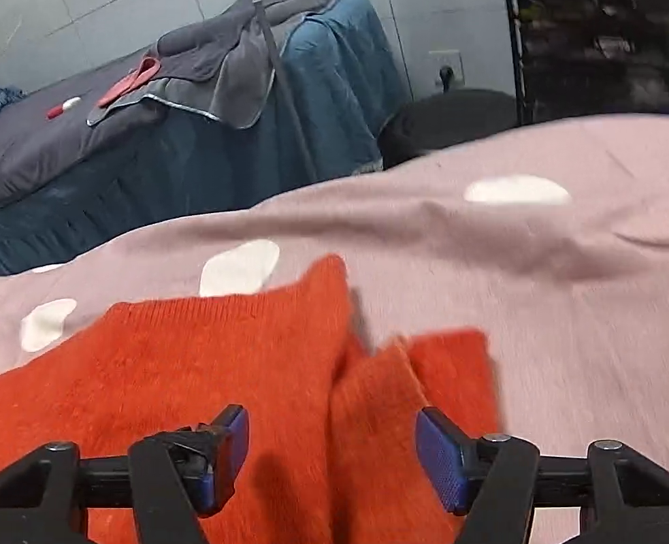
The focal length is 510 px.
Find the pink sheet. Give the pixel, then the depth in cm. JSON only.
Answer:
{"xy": [572, 268], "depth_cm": 20.8}

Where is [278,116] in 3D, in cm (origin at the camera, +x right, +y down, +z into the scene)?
(-9.0, -24.8, 77.7)

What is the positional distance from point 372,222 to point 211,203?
23.08 inches

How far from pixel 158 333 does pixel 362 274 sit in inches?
4.58

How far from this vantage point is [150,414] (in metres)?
0.212

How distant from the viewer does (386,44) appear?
103.4 cm

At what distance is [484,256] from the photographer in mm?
247

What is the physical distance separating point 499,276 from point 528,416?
3.10 inches

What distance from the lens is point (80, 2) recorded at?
4.583ft

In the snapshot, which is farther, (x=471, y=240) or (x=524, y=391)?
(x=471, y=240)

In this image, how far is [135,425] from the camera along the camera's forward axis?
21.0cm

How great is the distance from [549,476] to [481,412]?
0.279 ft

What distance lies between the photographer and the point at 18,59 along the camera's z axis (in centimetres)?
165.9

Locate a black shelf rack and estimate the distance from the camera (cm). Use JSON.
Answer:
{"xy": [606, 16], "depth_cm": 59.9}

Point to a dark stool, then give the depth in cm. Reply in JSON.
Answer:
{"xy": [450, 118], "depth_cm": 93.3}

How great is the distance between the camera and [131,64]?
1173 mm

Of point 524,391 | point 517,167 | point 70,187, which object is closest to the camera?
point 524,391

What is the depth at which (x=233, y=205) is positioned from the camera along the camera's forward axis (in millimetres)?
845

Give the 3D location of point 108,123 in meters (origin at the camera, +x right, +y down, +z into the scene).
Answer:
(-0.377, -0.251, 0.762)

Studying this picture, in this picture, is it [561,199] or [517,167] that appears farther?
[517,167]
